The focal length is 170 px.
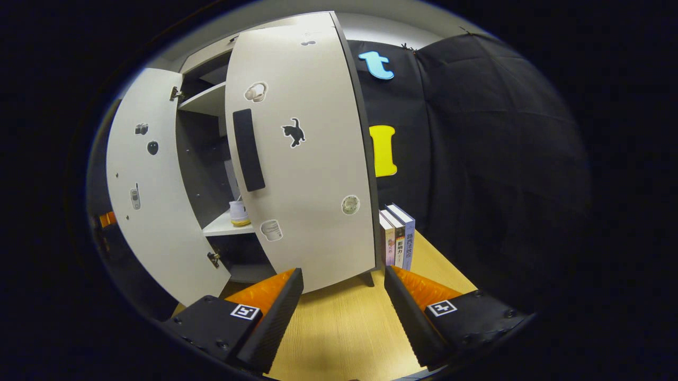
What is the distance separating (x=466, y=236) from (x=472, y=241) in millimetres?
47

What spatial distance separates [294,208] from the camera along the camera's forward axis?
0.294 m

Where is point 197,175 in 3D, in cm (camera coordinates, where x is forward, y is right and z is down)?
(39.6, -46.0, -7.0)

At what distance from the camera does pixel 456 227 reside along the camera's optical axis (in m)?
0.756

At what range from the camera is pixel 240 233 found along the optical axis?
1.219 feet

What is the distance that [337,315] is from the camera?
385 mm

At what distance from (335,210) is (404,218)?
246 mm

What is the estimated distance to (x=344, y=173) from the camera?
12.86 inches

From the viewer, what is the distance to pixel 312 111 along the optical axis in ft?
0.883

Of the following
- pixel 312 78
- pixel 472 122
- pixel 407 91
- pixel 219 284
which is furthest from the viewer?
pixel 407 91

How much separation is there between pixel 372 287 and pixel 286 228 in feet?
1.328

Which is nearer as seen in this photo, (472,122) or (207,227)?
(207,227)

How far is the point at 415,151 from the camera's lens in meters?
0.813

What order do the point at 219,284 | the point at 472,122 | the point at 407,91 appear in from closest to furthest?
the point at 219,284 → the point at 472,122 → the point at 407,91

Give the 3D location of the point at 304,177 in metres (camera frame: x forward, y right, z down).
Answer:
(0.292, -0.063, -0.036)

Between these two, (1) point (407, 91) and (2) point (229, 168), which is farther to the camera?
(1) point (407, 91)

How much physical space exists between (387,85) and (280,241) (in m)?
0.926

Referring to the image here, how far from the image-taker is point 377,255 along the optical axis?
41.9 centimetres

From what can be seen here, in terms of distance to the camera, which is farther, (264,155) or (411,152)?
(411,152)

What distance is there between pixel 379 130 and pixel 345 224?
59.2 centimetres

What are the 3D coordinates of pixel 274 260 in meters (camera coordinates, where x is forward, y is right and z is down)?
(0.294, -0.130, 0.147)

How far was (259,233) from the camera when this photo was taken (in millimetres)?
269

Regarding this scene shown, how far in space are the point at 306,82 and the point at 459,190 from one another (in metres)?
0.852
